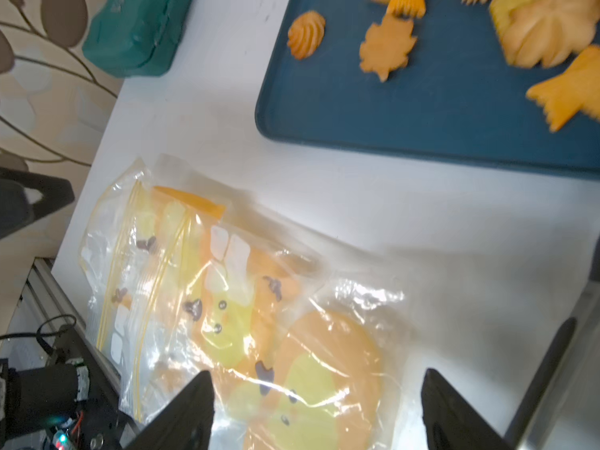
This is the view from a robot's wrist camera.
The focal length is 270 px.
left or right: which way should the blue tray at (448,110) move to be centred horizontally in the shot?
(A) right (B) left
B
Would 200 mm of travel straight ahead put the fingertips short of the blue tray at (448,110)?
(A) No (B) Yes
A
